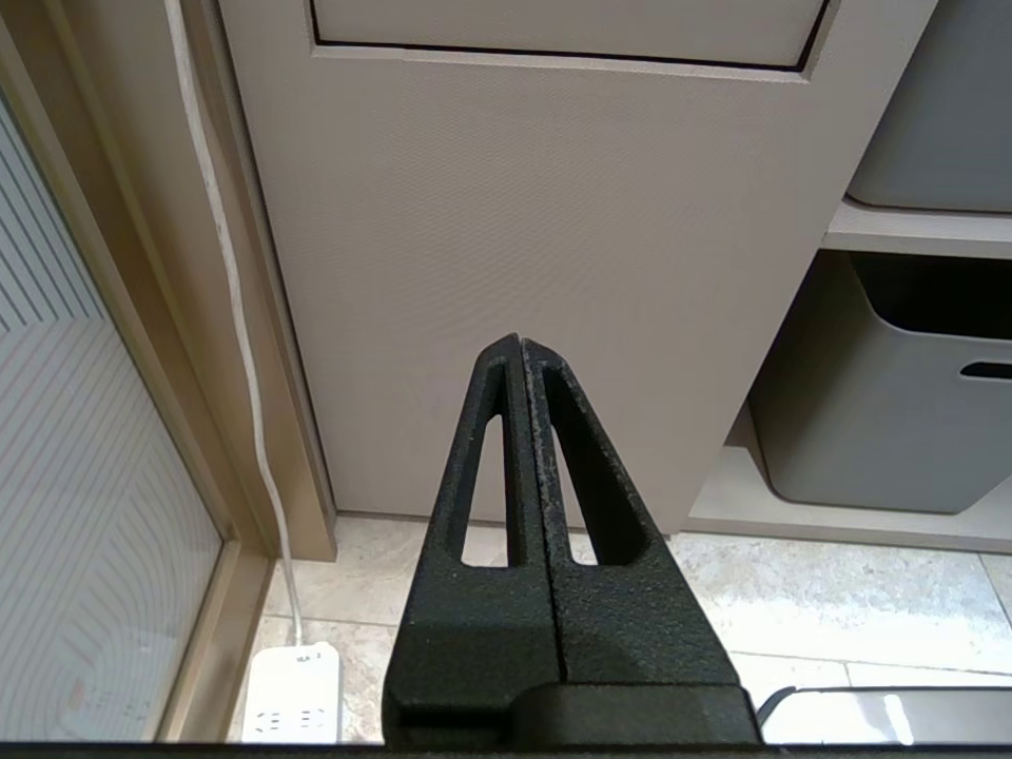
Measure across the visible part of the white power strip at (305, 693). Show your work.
Real size: about 9.7 cm
Edges: (247, 693), (341, 693)
Size in the image = 341 - 247 = 94 px
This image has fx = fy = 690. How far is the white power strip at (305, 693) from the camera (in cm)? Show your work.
Depth = focal length * real size / size in the image = 690 * 9.7 / 94 = 71.2 cm
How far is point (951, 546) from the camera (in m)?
0.82
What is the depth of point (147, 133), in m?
0.42
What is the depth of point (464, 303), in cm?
58.0
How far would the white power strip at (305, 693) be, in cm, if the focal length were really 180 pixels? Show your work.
Depth = focal length * real size / size in the image = 180 * 9.7 / 94 = 18.6 cm
